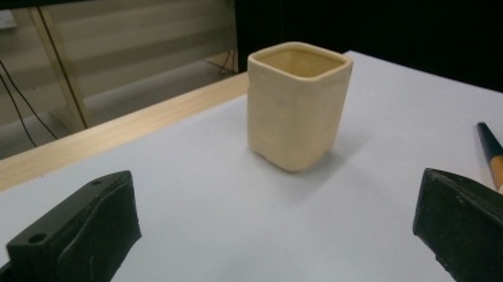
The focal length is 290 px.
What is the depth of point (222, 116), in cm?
40.3
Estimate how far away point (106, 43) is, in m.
1.301
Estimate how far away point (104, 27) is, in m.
1.262
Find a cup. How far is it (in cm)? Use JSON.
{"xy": [299, 125], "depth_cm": 26.9}
